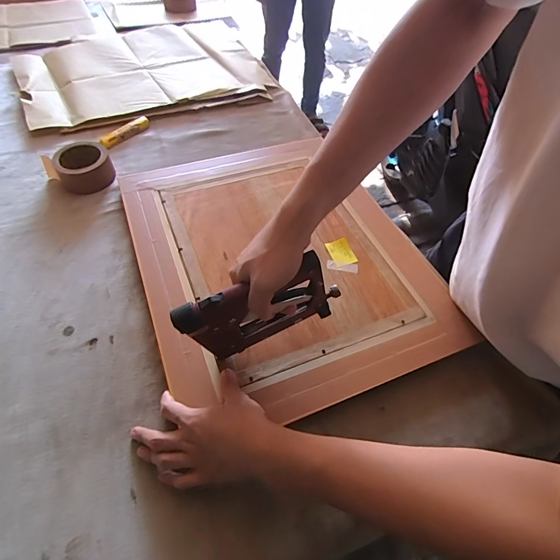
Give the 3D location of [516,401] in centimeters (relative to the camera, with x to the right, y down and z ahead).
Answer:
(31.0, 15.9, 47.3)

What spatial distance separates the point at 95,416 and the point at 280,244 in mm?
318

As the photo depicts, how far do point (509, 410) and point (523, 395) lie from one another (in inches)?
1.38

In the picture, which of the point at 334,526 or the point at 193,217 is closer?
the point at 334,526

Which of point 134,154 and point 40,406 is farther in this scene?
point 134,154

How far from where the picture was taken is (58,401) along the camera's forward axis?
45.0 centimetres

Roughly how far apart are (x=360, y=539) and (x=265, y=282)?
0.918ft

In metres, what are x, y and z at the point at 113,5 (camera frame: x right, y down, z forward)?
(-0.589, -0.976, 1.282)

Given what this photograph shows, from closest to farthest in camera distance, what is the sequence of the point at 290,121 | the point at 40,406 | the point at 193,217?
the point at 40,406
the point at 193,217
the point at 290,121

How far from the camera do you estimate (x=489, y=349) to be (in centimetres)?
50.0

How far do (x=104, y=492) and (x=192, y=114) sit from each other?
77.4 cm

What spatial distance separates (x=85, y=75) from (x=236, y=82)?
382 mm

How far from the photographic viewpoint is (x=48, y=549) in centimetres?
36.2

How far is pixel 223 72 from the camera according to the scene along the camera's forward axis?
37.60 inches

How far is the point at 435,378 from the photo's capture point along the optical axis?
18.83 inches

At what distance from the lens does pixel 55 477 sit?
0.40 m

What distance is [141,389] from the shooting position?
462mm

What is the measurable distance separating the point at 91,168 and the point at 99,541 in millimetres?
574

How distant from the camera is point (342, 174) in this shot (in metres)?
0.34

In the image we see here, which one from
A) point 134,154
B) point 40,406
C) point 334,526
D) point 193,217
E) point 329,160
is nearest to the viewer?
point 329,160

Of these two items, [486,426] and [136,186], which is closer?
[486,426]

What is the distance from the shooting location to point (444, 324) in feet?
1.70

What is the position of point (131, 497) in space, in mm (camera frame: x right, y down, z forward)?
(-161, 236, 392)
